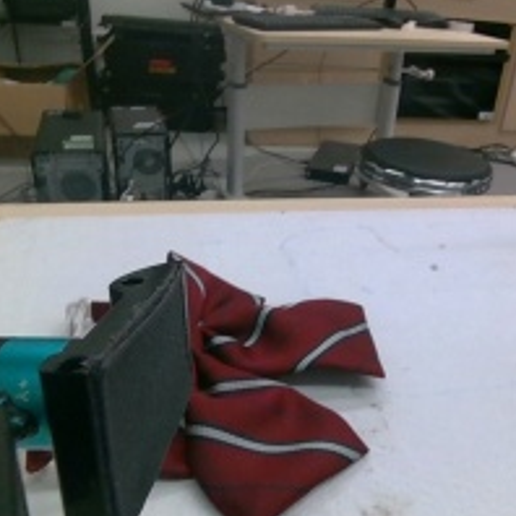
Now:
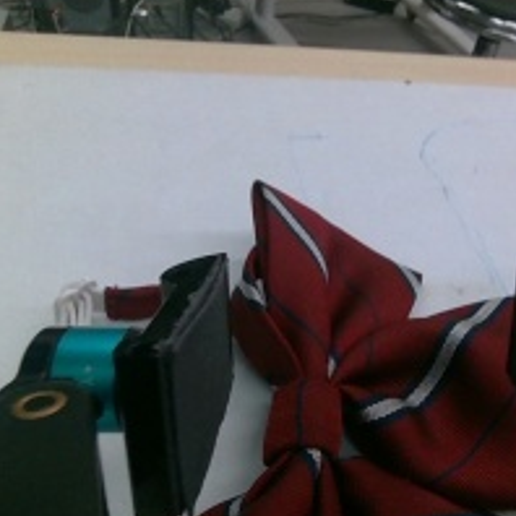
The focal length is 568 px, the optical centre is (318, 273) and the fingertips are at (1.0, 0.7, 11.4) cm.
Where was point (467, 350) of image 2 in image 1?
[272, 319]
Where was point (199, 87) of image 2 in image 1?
[151, 224]
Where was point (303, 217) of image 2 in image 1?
[196, 269]
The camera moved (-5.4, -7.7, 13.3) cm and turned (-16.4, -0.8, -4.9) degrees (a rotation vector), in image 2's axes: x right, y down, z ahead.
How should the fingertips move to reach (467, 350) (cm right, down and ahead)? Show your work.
In image 1: (272, 319)
Lens distortion: small
With the camera's turn undone = (272, 319) rotated by (16.4, 0.8, 4.9) degrees = (282, 151)
Parallax in y = 151 − 350 = -199 px
Pixels from centre = 151 − 273 = -122 px
Depth = (focal length × move down − pixels from centre × move ahead) ÷ parallax = (568 × (-7.7) − (-122) × 13.3) ÷ (-199) = (-4373.6 − (-1622.6)) ÷ (-199) = -2751 ÷ (-199) = 13.8 cm
Right of the camera = (x − centre x) × depth ÷ focal length = (467 − 318) × 13.8 ÷ 568 = 3.6 cm
Down from the camera = (y − centre y) × depth ÷ focal length = (350 − 273) × 13.8 ÷ 568 = 1.9 cm
From the fingertips = (right, down, depth) − fingertips = (3.6, 1.9, 13.8) − (1.0, 0.7, 11.4) = (2.6, 1.2, 2.4) cm
If I closed now, would that point be between the fingertips? no
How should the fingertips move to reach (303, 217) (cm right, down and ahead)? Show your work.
In image 1: (196, 269)
Lens distortion: small
With the camera's turn undone = (196, 269) rotated by (16.4, 0.8, 4.9) degrees = (207, 91)
Parallax in y = 91 − 217 = -126 px
Pixels from centre = 91 − 273 = -182 px
Depth = (focal length × move down − pixels from centre × move ahead) ÷ parallax = (568 × (-7.7) − (-182) × 13.3) ÷ (-126) = (-4373.6 − (-2420.6)) ÷ (-126) = -1953 ÷ (-126) = 15.5 cm
Right of the camera = (x − centre x) × depth ÷ focal length = (303 − 318) × 15.5 ÷ 568 = -0.4 cm
Down from the camera = (y − centre y) × depth ÷ focal length = (217 − 273) × 15.5 ÷ 568 = -1.5 cm
From the fingertips = (right, down, depth) − fingertips = (-0.4, -1.5, 15.5) − (1.0, 0.7, 11.4) = (-1.4, -2.2, 4.1) cm
If I closed now, would that point be between the fingertips? no
